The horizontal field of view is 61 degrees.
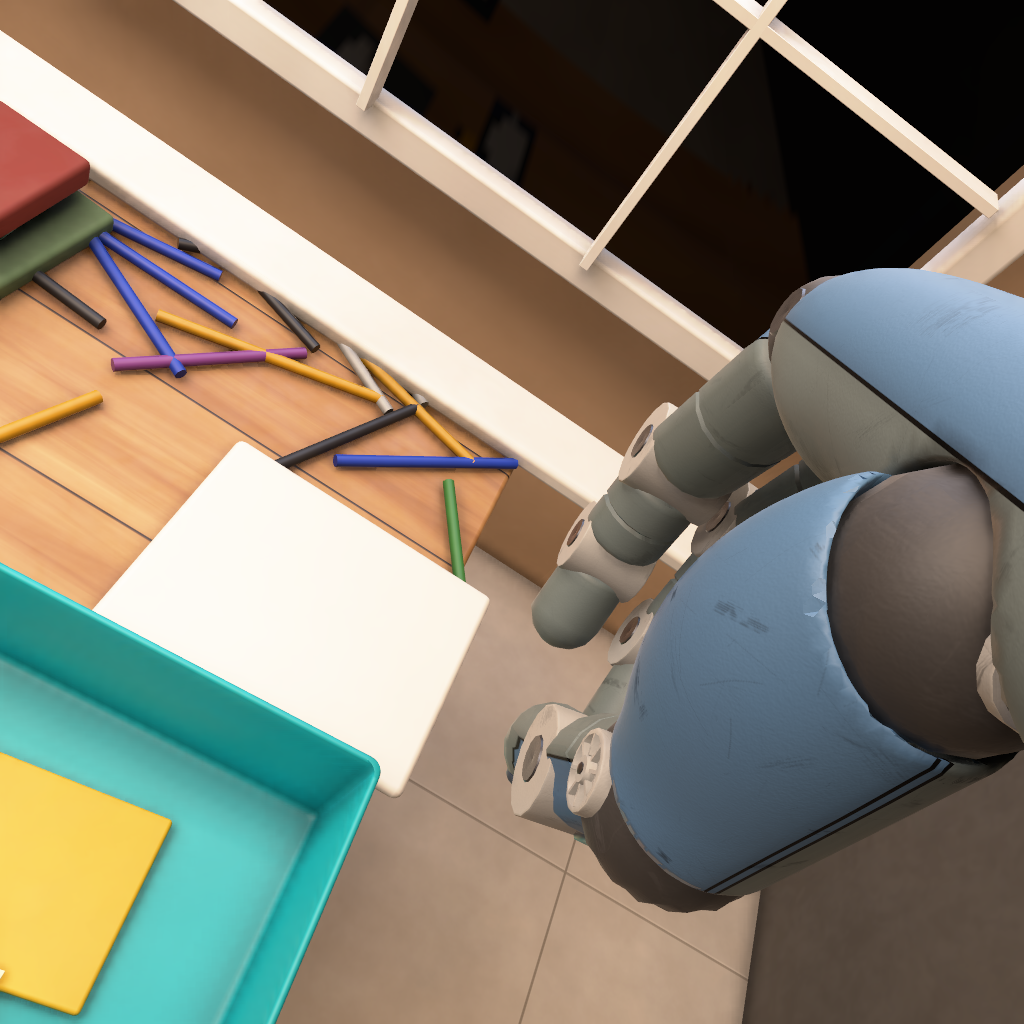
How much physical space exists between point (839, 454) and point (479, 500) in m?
0.742

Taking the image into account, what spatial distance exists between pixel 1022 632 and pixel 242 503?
0.704 m

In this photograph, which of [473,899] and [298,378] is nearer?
[298,378]

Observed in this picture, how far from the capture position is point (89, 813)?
567 millimetres

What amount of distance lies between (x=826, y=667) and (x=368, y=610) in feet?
2.140

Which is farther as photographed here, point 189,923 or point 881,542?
point 189,923

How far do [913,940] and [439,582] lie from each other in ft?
3.346

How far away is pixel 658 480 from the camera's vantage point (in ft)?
0.818

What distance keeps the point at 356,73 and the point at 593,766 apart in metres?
1.034

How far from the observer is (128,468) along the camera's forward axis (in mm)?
721

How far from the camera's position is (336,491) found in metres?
0.806

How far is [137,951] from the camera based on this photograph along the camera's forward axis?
21.58 inches

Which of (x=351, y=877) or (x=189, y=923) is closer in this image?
(x=189, y=923)

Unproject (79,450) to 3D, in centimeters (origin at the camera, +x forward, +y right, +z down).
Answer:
(70.9, -35.1, -5.0)

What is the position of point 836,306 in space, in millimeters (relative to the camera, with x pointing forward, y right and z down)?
(163, 61, -38)

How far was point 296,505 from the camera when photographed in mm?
761

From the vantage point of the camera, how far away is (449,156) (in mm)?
1021

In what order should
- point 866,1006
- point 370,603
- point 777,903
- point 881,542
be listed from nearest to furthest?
point 881,542
point 370,603
point 866,1006
point 777,903

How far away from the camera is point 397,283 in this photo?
139.8 cm

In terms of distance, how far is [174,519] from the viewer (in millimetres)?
702

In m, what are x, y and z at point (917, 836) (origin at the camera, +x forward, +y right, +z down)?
(1.414, 0.656, 0.525)

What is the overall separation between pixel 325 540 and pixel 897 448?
668 millimetres

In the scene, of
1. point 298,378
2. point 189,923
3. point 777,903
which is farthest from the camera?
point 777,903
